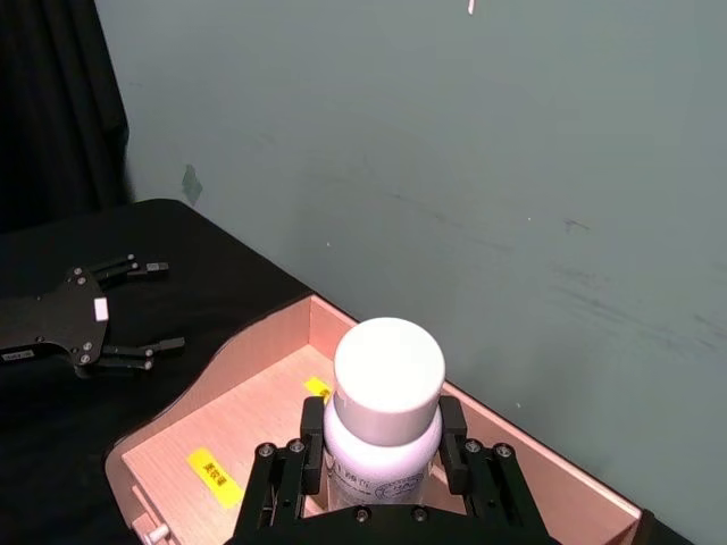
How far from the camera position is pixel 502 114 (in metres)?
0.366

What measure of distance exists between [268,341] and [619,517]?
26.4 centimetres

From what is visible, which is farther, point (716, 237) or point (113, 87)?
point (113, 87)

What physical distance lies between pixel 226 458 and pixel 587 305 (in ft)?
1.013

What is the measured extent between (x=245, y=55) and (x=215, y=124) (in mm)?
135

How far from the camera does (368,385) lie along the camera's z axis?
127 mm

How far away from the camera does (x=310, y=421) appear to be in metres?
0.148

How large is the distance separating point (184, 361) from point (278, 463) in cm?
39.4

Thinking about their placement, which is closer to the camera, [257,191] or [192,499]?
[192,499]

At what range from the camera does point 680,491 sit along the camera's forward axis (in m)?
0.378

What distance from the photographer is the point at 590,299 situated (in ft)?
1.223

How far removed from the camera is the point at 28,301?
32.9 cm

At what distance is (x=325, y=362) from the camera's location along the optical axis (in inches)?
15.46

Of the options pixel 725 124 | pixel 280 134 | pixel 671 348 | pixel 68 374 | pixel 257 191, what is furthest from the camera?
pixel 257 191

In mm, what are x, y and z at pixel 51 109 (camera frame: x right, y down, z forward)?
(-555, -294, 796)

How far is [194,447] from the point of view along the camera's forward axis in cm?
31.1

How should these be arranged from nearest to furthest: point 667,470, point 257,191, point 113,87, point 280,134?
point 667,470 < point 280,134 < point 257,191 < point 113,87

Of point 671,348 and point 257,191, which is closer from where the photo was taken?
point 671,348

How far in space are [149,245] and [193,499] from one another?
1.624ft

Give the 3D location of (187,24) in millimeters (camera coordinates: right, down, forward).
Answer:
(-241, -347, 619)

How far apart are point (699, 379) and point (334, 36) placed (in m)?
0.446

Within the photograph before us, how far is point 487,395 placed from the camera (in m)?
0.487

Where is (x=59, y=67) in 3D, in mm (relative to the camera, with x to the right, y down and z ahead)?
(-535, -365, 787)
